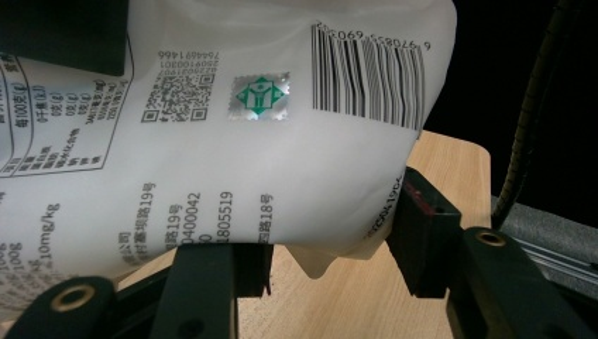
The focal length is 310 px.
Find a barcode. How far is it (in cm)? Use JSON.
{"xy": [368, 71], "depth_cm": 7.6}
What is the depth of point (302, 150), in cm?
7.1
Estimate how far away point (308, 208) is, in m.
0.072
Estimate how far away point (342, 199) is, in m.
0.074
